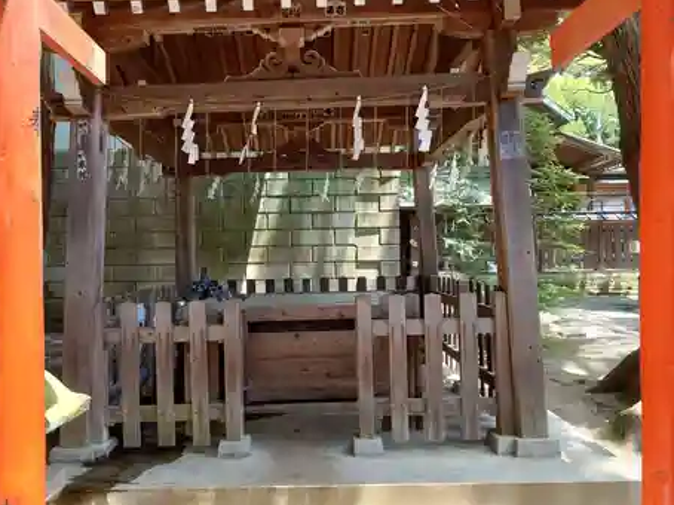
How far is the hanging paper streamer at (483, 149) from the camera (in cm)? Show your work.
Opposite edges: (482, 129), (483, 166)
Physical size ≈ 36.3 cm
Size in pixels = sqrt((483 - 482)^2 + (166 - 129)^2) = 37 px
Focal length ≈ 650 px
Distance = focal length * physical size / size in pixels = 650 * 36.3 / 37 = 637.7 cm
